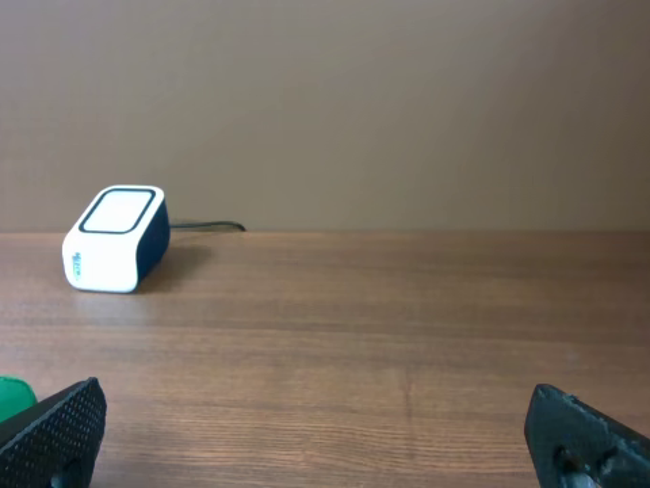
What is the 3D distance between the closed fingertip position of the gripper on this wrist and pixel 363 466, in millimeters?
227

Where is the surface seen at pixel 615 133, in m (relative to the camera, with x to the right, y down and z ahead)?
(0.378, -0.144, 0.575)

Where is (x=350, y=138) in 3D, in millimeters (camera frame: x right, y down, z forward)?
(33, -139, 584)

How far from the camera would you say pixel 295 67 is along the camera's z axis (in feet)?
1.792

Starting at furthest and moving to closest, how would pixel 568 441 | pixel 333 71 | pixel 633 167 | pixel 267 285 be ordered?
pixel 633 167 → pixel 333 71 → pixel 267 285 → pixel 568 441

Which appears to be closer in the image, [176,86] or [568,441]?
[568,441]

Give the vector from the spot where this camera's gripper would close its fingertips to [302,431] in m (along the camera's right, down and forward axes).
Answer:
(-0.014, 0.101, 0.222)

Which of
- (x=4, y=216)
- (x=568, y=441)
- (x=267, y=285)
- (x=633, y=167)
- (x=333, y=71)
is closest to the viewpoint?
(x=568, y=441)

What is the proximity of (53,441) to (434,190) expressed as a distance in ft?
1.914

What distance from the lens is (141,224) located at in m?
0.494

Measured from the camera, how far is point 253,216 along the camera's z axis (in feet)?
2.086

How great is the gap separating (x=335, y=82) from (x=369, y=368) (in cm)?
35.8

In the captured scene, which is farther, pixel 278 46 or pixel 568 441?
pixel 278 46

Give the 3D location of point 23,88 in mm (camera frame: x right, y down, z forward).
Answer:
(-395, -204, 562)

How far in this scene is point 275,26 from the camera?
1.726ft

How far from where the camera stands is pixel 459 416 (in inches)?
12.94

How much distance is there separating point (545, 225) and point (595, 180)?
0.086 m

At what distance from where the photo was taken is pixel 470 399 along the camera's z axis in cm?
34.4

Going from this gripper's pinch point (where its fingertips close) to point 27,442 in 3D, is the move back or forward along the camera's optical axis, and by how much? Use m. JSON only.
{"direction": "back", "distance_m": 0.025}

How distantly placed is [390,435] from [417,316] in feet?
0.506

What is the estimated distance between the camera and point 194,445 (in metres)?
0.306

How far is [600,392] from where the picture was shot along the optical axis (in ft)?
1.152

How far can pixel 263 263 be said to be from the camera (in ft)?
1.806

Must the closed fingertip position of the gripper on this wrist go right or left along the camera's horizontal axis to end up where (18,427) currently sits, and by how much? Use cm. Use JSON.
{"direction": "left", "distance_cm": 4.7}

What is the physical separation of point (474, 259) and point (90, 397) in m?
0.523

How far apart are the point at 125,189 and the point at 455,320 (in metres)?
0.419
